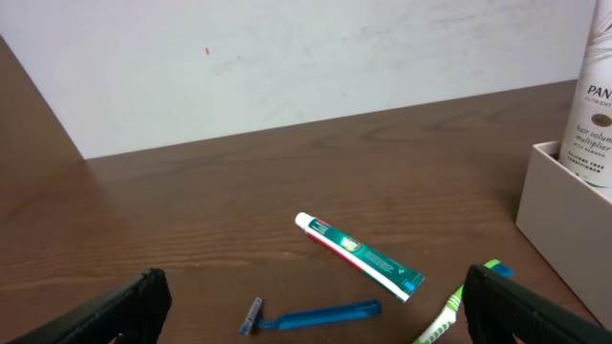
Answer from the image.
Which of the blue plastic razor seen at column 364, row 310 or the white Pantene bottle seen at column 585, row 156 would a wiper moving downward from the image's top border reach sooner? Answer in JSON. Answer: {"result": "the white Pantene bottle"}
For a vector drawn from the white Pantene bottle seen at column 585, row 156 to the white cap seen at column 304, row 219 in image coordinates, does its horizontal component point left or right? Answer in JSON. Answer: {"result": "left"}
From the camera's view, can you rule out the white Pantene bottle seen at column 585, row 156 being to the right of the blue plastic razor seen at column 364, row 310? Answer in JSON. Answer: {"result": "no"}
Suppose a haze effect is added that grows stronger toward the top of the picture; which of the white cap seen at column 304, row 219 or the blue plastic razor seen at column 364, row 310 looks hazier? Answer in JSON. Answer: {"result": "the white cap"}
